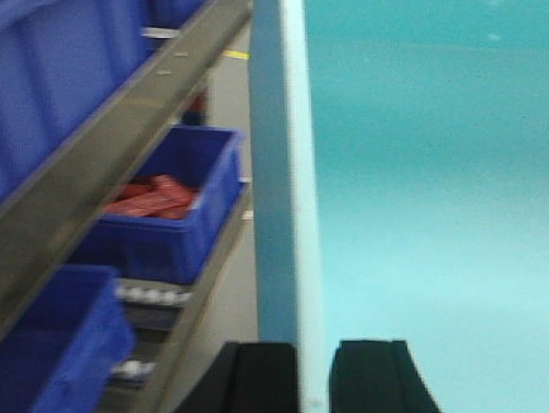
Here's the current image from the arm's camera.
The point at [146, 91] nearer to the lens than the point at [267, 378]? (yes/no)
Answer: no
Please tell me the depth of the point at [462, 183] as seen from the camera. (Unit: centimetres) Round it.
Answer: 23 cm
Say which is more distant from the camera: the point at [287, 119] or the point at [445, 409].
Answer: the point at [445, 409]
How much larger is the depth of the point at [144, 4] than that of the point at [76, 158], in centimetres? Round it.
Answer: 18 cm
